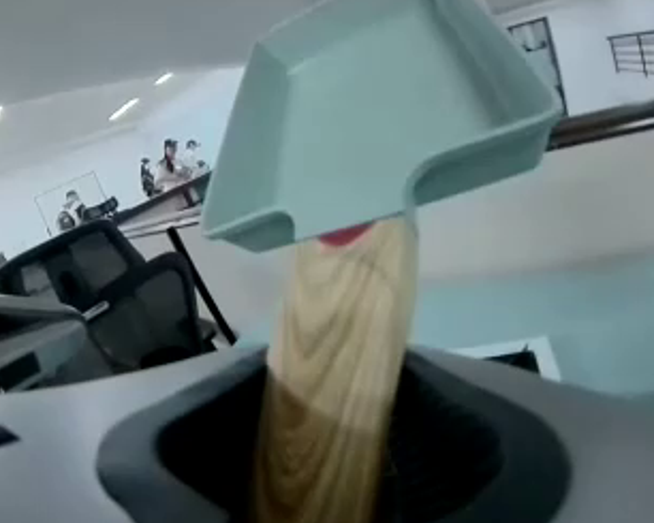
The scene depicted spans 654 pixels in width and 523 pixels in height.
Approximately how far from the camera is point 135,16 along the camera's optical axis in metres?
2.129

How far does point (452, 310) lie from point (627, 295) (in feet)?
1.062

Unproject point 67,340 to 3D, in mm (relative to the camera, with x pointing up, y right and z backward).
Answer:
(-66, -184, -203)

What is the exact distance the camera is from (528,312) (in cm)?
53.3

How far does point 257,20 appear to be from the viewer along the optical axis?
3.349 meters

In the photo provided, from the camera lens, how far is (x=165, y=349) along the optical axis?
831 mm

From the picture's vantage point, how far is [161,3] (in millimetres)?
2274

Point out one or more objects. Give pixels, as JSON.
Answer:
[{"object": "wooden handle", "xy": [330, 445]}]

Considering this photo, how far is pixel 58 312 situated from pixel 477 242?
2.238 ft

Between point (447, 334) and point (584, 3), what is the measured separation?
7.401 m

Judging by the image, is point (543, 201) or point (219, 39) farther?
point (219, 39)

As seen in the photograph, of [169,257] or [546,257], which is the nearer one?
[546,257]

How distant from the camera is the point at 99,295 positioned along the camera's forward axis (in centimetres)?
62.0

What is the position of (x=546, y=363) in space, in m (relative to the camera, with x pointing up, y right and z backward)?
(-0.135, 0.257, -0.348)

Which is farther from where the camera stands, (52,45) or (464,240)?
(52,45)

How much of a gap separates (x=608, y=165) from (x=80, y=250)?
105.3cm

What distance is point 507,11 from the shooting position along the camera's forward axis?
15.007 feet

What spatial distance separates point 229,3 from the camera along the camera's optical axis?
2.914 meters
